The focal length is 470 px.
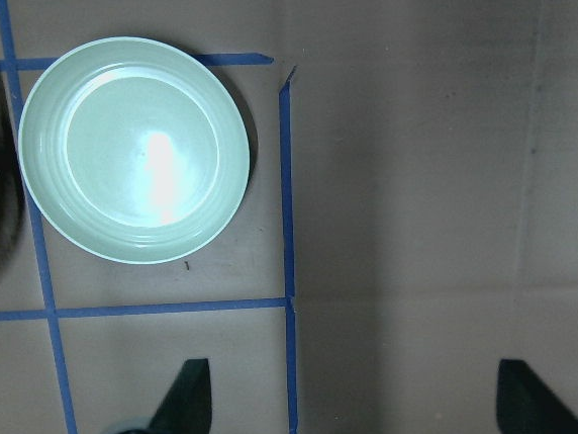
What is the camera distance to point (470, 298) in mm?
503

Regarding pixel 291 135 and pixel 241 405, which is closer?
pixel 291 135

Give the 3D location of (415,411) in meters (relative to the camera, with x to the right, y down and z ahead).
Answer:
(0.147, 0.225, 0.540)

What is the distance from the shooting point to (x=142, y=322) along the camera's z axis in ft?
1.631

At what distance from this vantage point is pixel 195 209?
0.463 meters

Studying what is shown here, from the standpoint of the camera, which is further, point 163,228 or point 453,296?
point 453,296

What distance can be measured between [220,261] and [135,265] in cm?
8.4

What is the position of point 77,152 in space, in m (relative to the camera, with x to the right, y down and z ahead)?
(-0.195, -0.060, 0.444)

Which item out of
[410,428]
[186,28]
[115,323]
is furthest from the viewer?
[410,428]

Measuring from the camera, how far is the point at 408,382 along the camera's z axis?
52.9 centimetres

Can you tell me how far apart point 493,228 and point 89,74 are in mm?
416

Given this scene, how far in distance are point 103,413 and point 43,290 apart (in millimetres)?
153

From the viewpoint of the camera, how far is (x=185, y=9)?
16.38 inches

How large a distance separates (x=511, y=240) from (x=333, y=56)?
26.4 cm

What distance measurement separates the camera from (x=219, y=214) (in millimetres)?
456

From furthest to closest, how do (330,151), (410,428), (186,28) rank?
(410,428) → (330,151) → (186,28)

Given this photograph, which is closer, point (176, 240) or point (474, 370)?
point (176, 240)

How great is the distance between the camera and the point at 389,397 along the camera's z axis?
534 mm

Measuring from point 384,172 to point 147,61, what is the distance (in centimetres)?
24.1

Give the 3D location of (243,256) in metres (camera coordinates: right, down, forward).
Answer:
(-0.046, 0.040, 0.482)

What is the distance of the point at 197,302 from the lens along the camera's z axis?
0.494 m

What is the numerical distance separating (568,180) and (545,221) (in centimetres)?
4.7

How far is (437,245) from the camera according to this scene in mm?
485
